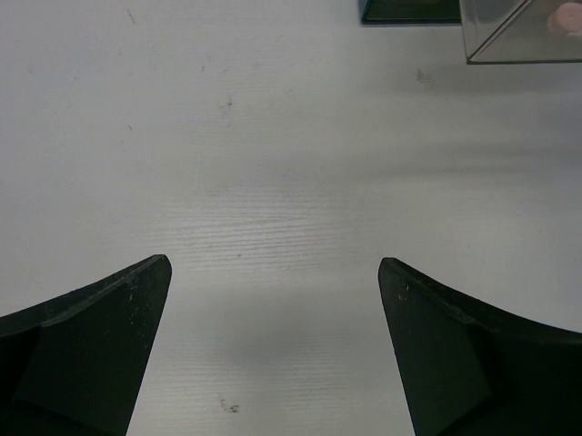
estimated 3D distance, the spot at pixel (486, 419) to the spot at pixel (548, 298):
32.2 cm.
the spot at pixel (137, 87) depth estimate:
33.6 cm.
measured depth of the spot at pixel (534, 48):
17.0 cm.
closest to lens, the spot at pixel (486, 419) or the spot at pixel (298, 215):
The spot at pixel (486, 419).
